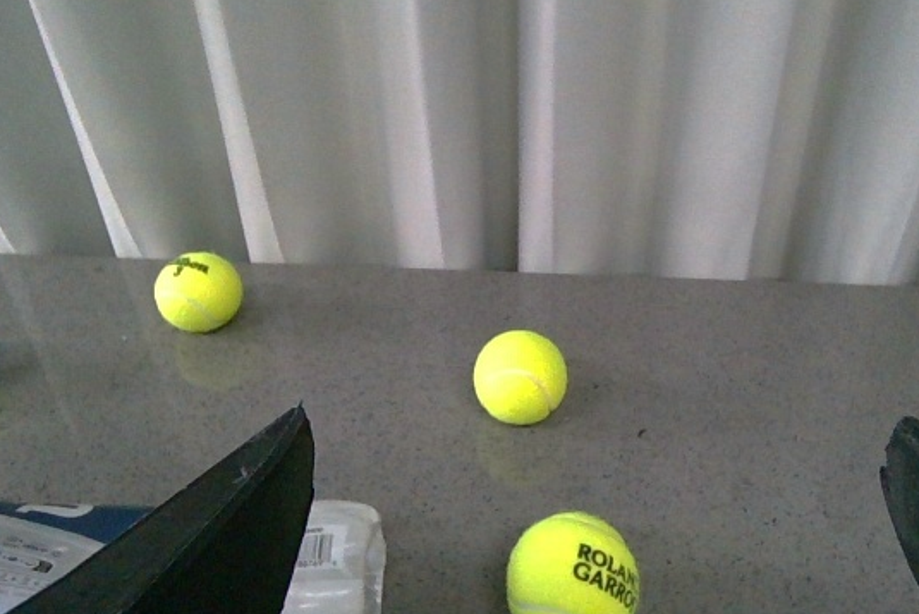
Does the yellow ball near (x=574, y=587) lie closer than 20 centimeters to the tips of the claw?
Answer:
nope
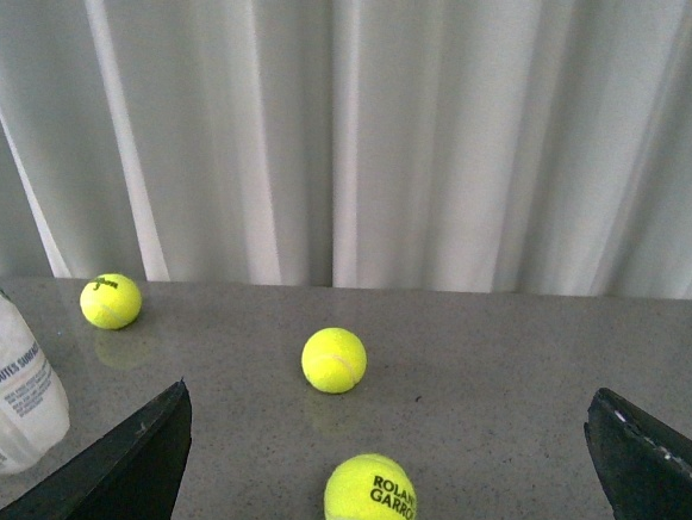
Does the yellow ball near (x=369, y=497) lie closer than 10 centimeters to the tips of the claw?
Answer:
nope
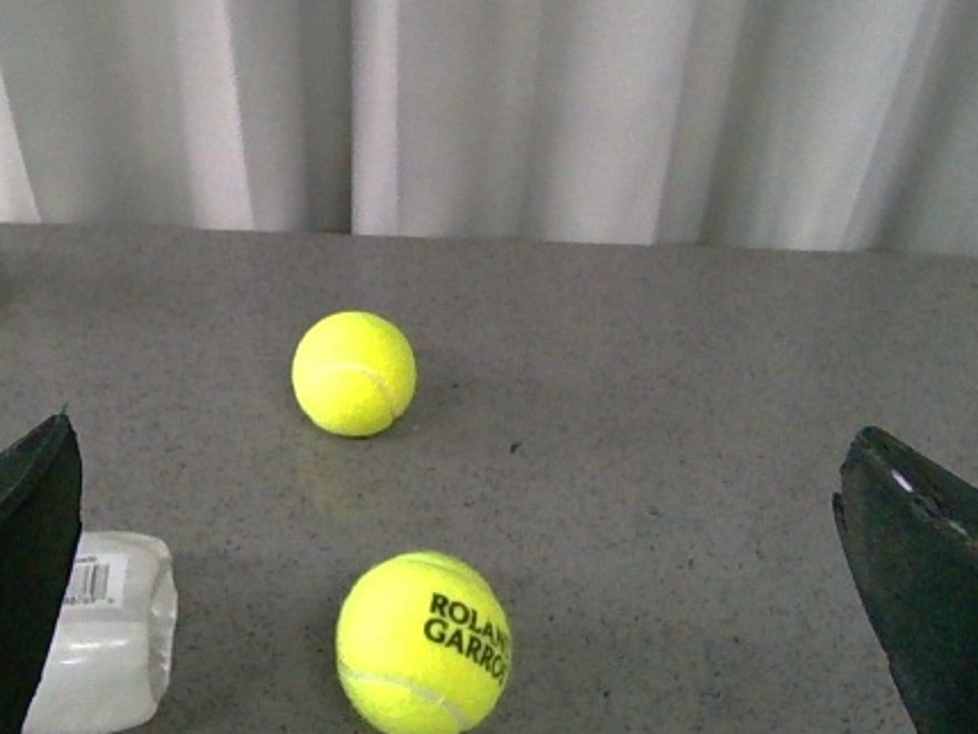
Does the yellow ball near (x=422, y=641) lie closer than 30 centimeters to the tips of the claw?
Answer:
yep
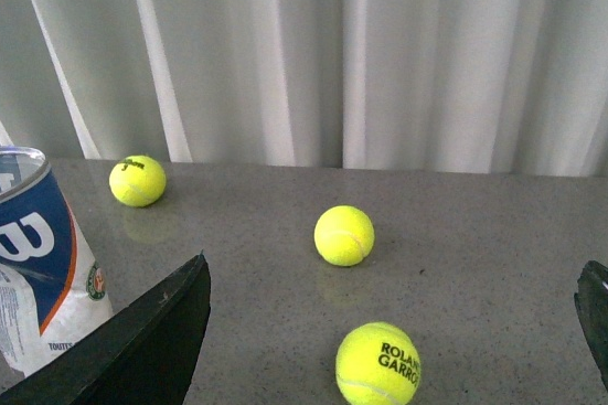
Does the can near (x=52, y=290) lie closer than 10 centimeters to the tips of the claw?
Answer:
nope
